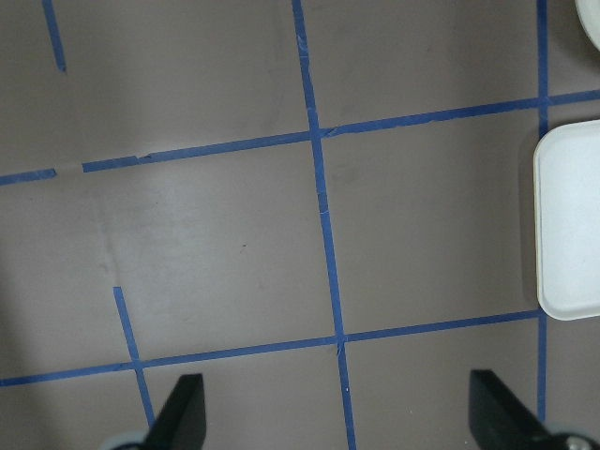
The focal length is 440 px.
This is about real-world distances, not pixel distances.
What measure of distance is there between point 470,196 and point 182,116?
31.8 cm

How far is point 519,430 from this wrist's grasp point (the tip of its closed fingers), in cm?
6.6

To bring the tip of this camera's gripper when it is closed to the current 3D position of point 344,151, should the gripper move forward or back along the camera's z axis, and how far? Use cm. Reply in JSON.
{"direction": "forward", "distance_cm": 30.1}

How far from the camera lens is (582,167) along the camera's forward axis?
46.4cm

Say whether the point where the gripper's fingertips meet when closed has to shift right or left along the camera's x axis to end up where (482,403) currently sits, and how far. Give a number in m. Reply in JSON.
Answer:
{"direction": "right", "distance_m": 0.044}

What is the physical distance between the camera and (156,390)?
0.54 m

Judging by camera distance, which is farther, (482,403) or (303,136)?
(303,136)

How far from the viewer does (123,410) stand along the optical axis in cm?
54.2

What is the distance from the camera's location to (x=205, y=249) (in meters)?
0.49

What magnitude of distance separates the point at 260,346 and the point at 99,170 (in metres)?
0.27

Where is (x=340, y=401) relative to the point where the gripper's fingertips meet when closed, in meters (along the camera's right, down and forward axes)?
(0.036, 0.161, 0.379)

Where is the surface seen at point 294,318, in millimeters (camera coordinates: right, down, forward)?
(-8, 109, 511)

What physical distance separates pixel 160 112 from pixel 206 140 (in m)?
0.05

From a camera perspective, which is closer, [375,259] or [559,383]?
[375,259]

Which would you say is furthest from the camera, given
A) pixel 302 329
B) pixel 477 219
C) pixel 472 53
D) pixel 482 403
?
pixel 302 329

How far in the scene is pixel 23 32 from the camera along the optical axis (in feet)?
1.42

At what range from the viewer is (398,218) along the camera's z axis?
480 mm

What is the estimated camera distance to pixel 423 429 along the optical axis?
550 millimetres

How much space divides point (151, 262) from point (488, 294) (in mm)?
388

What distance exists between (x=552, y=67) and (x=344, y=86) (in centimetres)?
21.2

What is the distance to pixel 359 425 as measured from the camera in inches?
21.58

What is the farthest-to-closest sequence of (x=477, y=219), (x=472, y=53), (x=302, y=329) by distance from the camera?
1. (x=302, y=329)
2. (x=477, y=219)
3. (x=472, y=53)

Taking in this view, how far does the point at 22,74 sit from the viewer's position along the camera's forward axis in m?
0.44

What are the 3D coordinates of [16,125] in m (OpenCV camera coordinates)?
(-0.299, -0.105, 0.454)

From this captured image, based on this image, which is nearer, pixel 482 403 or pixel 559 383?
pixel 482 403

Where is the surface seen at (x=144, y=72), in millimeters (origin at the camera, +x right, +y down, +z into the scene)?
(-159, -154, 442)

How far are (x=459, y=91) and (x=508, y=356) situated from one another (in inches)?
12.50
